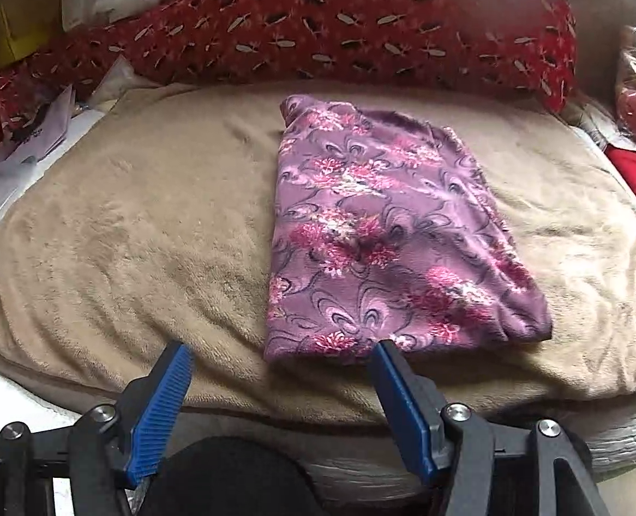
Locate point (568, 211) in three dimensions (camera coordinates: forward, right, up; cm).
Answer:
(32.1, 30.5, 5.5)

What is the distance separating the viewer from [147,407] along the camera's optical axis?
7.1 cm

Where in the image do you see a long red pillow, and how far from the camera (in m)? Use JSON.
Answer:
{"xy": [352, 22], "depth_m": 0.533}

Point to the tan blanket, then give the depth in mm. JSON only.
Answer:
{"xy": [123, 240], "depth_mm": 282}

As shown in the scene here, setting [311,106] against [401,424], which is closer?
[401,424]

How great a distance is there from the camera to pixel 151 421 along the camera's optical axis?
70 mm

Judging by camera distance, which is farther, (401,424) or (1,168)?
(1,168)

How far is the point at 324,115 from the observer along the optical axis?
34.9 cm

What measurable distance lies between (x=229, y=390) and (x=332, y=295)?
102 millimetres

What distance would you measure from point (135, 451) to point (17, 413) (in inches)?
12.58

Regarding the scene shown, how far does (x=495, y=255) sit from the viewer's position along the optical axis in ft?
0.82

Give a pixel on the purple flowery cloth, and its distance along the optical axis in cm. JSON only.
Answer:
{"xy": [379, 234], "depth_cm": 24.5}

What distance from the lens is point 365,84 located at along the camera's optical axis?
569mm

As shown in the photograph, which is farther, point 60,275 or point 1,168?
point 1,168

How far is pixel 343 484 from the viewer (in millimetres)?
241

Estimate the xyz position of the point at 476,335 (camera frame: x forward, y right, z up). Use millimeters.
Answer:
(213, 112, -54)

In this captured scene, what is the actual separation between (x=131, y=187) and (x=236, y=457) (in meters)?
0.30

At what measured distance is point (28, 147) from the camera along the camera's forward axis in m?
0.48

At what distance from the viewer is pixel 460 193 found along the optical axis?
0.927 feet

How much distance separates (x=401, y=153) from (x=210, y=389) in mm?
276
